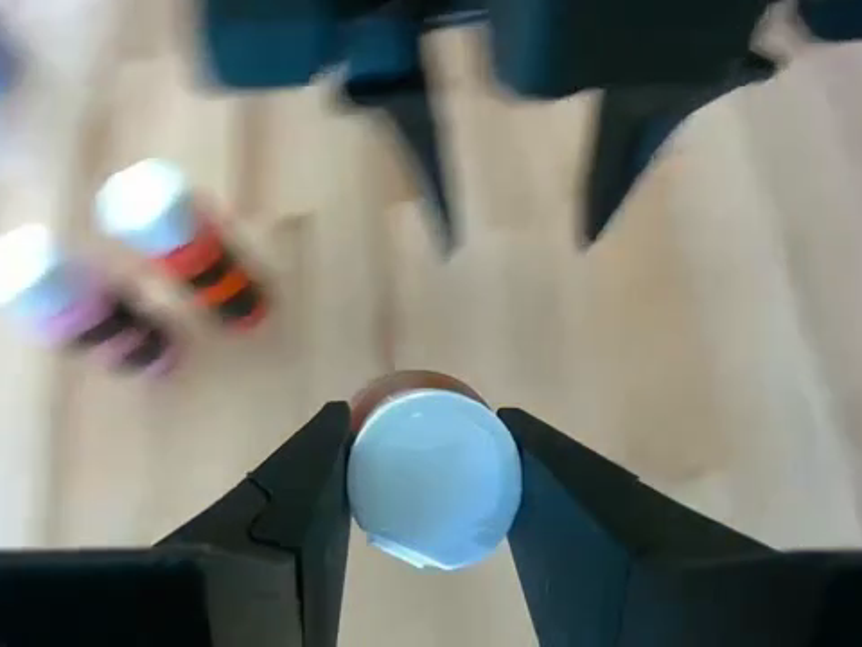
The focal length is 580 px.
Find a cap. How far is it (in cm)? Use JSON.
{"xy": [435, 466], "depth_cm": 9.0}
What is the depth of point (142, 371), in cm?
27.4
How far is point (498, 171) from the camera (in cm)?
30.0
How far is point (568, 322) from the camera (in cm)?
26.8
